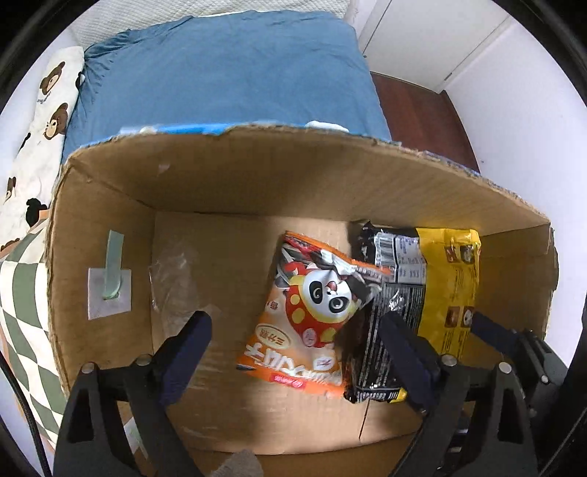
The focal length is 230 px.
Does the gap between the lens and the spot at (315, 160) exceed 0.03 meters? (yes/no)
Yes
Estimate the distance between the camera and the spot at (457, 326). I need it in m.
0.138 meters
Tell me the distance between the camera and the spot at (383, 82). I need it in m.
1.184 meters
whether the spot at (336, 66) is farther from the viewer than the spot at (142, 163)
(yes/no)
Yes
